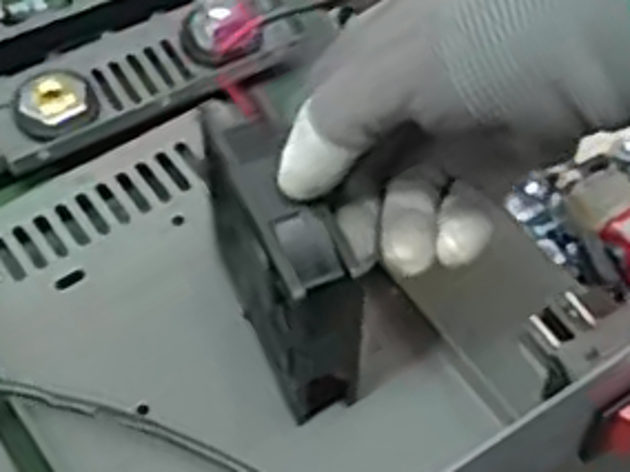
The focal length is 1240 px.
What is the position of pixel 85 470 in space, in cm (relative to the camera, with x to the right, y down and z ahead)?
(-8.3, 8.5, 44.9)

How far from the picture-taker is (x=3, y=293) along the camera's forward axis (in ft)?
1.647

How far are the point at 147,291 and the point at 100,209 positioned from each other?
0.048 m

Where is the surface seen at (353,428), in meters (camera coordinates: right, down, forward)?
(0.015, 0.073, 0.471)

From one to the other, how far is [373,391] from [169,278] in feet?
0.323

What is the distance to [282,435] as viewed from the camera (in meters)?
0.471

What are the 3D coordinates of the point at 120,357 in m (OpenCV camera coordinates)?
(-0.076, 0.048, 0.488)

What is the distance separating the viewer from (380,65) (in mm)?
377

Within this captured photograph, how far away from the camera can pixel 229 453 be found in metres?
0.466

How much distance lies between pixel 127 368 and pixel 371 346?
0.316ft

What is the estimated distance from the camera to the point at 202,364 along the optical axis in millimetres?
490

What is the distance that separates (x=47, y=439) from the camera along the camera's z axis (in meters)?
0.455

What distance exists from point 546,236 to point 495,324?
0.158m

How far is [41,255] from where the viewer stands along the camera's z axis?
0.517 meters

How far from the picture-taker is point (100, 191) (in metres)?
0.538

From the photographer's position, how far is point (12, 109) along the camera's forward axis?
1.839ft

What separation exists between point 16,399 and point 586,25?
0.248 metres
